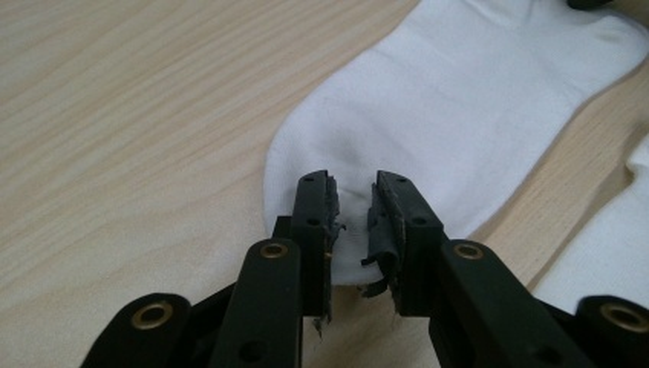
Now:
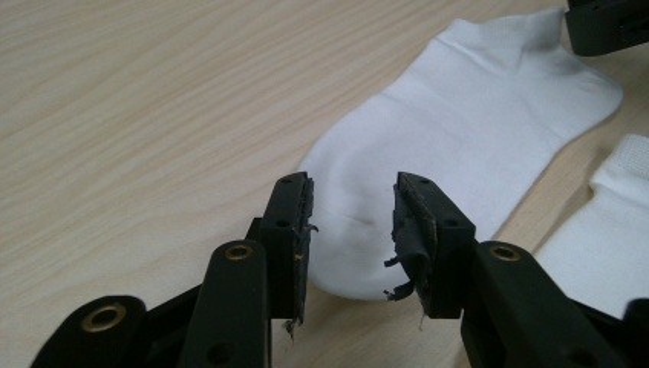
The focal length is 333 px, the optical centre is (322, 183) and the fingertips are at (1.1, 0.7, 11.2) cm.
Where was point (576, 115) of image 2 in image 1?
[597, 67]
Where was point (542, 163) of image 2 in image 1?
[562, 118]
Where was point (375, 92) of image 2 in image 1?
[366, 48]
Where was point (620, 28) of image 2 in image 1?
out of view
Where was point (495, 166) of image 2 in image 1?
[505, 126]
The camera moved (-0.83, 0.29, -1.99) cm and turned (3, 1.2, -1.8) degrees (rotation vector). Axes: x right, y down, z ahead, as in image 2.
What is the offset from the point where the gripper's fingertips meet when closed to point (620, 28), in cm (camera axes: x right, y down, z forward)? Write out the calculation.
Match in image 1: out of view, so can't triangulate
Estimated depth ≈ 14.3 cm
Right of the camera = (x - centre x) · depth / focal length = (620 - 322) · 14.3 / 333 = 12.8 cm
Down from the camera = (y - centre y) · depth / focal length = (28 - 183) · 14.3 / 333 = -6.7 cm
From the fingertips = (right, down, depth) - fingertips = (12.8, -6.7, 14.3) - (1.1, 0.7, 11.2) = (11.7, -7.4, 3.1) cm
Would the fingertips close on that exact spot? no
